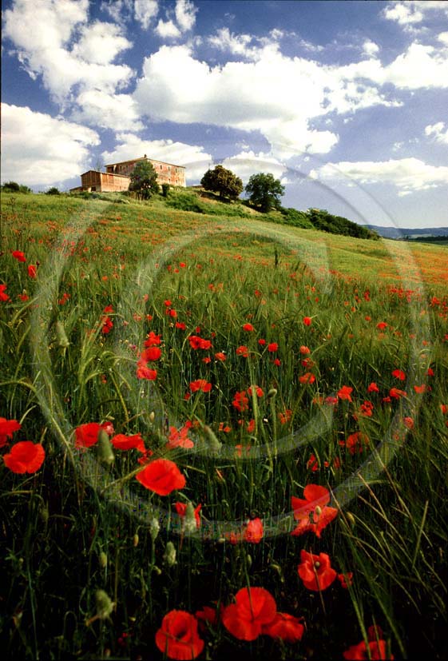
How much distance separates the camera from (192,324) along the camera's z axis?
2.67 m

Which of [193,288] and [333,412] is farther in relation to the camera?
[193,288]

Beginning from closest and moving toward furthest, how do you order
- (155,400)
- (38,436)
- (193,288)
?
(38,436) → (155,400) → (193,288)

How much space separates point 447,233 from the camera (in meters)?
2.59

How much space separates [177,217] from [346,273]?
3.97 m

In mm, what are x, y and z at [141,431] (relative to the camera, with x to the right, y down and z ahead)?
(-320, 391, 1496)

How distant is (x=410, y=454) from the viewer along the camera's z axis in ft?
4.86

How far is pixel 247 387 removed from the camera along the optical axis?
1.78 m

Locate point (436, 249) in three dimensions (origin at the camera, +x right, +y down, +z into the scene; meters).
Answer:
(2.53, -0.96, 4.59)

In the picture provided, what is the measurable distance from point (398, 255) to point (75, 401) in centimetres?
285

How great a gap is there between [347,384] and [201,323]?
103cm

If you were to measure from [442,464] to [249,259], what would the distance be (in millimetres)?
4900

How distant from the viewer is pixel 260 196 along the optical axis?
11.3 feet

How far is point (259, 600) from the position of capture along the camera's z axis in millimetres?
828

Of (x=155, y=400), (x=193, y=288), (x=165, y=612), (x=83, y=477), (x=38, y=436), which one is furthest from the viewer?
(x=193, y=288)

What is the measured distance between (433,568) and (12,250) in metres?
3.87

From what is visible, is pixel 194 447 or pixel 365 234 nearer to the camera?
pixel 194 447

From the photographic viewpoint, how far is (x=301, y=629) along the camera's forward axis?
85cm

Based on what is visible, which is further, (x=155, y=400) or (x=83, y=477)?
(x=155, y=400)

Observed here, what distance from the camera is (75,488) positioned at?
122cm

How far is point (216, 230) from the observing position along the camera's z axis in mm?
5793

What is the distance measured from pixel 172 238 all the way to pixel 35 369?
18.5 feet

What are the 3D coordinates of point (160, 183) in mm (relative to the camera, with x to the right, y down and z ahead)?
(-528, -1230, 3219)
